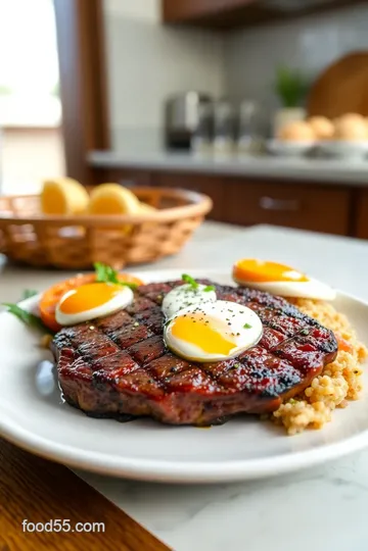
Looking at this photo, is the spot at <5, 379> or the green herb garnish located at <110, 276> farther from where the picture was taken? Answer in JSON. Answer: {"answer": "green herb garnish located at <110, 276>"}
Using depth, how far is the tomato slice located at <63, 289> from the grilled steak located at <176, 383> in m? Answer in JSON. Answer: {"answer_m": 0.180}
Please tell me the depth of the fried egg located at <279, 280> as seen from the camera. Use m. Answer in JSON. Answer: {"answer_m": 0.559}
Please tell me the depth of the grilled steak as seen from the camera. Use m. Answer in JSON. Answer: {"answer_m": 0.441}
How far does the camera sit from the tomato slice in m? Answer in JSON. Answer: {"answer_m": 0.593}
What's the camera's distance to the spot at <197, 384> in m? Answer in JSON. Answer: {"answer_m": 0.440}
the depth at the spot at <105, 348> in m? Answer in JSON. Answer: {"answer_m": 0.482}
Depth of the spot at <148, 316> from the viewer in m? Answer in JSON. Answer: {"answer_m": 0.520}
